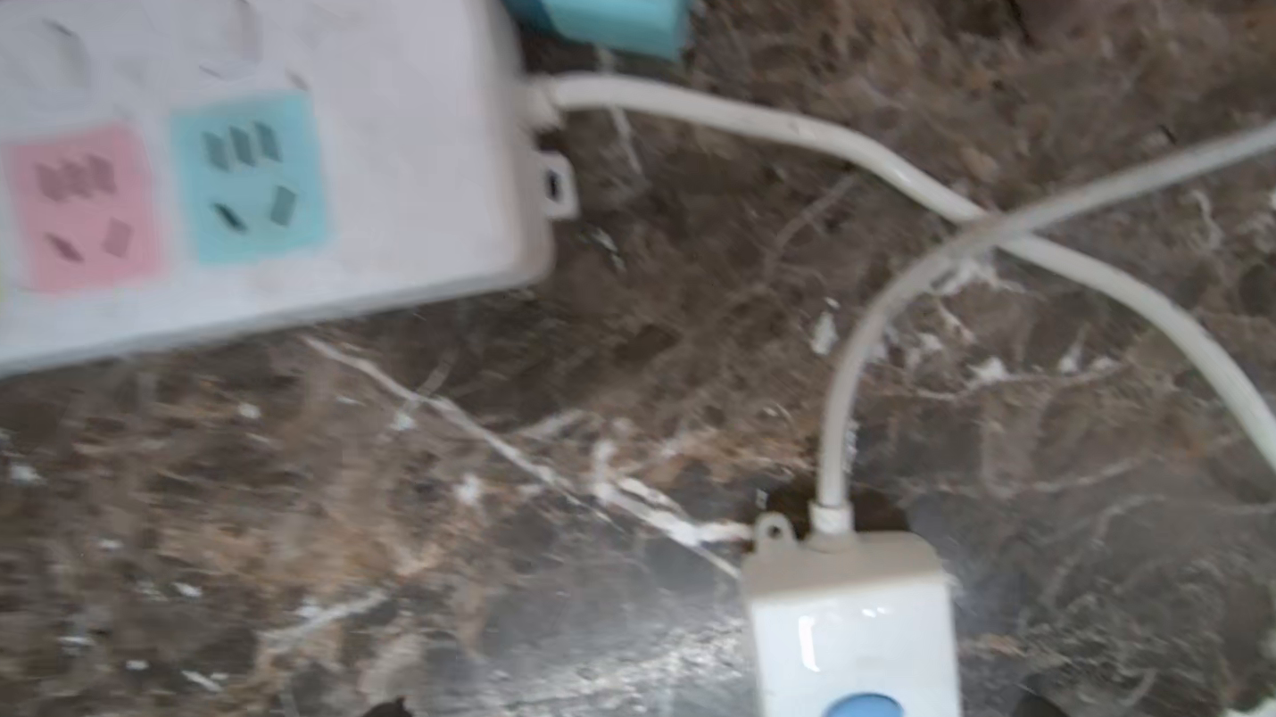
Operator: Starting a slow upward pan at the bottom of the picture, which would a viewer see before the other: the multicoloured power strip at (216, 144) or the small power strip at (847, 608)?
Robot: the small power strip
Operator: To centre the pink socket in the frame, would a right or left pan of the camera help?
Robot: left
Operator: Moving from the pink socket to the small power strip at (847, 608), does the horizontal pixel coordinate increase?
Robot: yes
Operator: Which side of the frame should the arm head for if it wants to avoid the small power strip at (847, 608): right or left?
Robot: left
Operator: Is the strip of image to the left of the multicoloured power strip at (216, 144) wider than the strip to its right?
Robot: no
